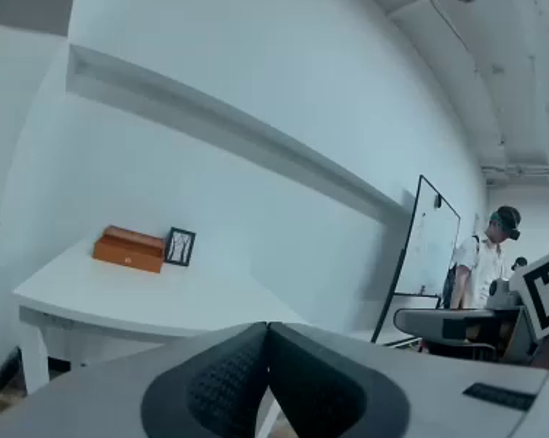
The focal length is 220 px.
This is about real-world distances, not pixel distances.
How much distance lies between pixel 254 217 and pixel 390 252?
1632 mm

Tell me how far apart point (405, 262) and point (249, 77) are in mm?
1823

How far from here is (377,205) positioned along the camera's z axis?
1965 millimetres

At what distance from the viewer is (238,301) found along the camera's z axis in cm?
79.1

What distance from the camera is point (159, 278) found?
764 millimetres

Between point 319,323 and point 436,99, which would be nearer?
point 319,323

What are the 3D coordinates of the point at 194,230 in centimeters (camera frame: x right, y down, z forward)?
(-43.8, 6.4, 115.6)

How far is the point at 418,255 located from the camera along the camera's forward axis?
1.86 meters

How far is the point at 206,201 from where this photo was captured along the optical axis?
117.6cm

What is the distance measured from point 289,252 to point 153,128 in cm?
111.8

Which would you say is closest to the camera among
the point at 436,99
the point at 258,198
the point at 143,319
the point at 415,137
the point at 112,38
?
the point at 143,319

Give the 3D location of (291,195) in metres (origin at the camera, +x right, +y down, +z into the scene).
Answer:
(0.118, -0.157, 1.462)

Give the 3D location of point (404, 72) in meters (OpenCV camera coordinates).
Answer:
(1.341, -1.512, 1.836)

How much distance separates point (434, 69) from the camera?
2.16m

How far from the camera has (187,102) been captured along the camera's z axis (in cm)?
106.4

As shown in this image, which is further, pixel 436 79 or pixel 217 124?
pixel 436 79

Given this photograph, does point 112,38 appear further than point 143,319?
Yes

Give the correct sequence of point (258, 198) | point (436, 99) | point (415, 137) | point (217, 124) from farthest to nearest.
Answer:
point (436, 99), point (415, 137), point (258, 198), point (217, 124)

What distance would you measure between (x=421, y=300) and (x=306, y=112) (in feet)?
8.28

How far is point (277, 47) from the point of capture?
1.11 m

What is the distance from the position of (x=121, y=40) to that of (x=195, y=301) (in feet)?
3.86

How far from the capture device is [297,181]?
1475 millimetres

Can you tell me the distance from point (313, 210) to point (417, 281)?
135.7 cm
